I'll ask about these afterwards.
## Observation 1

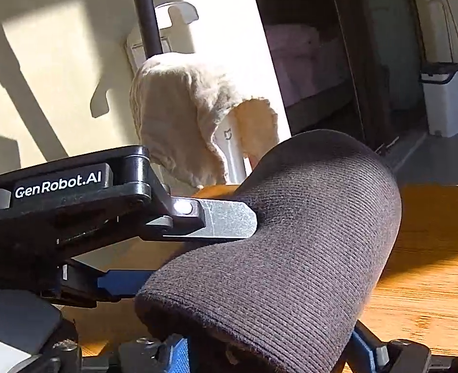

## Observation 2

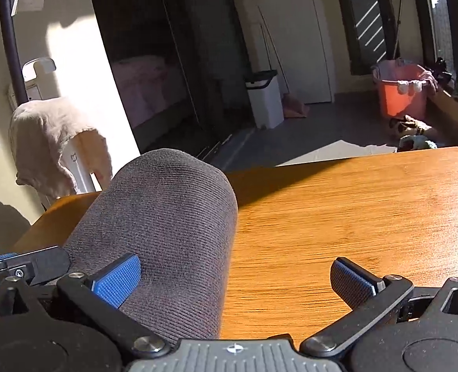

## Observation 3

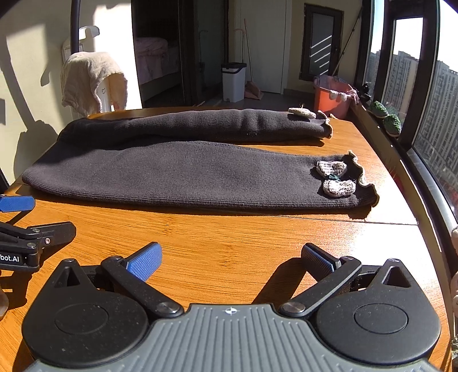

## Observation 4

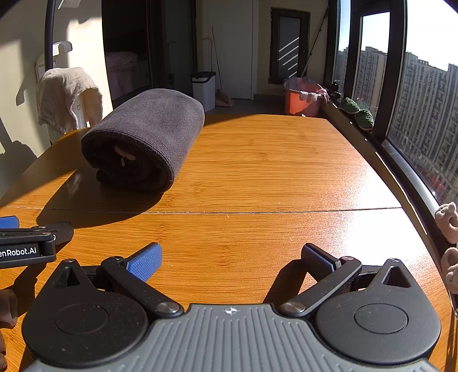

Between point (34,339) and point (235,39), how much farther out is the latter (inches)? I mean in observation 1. Approximately 27.4 inches.
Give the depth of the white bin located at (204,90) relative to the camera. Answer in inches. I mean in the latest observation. Approximately 73.6 inches.
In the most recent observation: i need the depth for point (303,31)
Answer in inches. Approximately 70.5 inches.
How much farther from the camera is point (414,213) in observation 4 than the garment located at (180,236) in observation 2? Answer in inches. 18.1 inches.
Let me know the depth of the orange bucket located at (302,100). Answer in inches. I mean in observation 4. Approximately 68.9 inches.
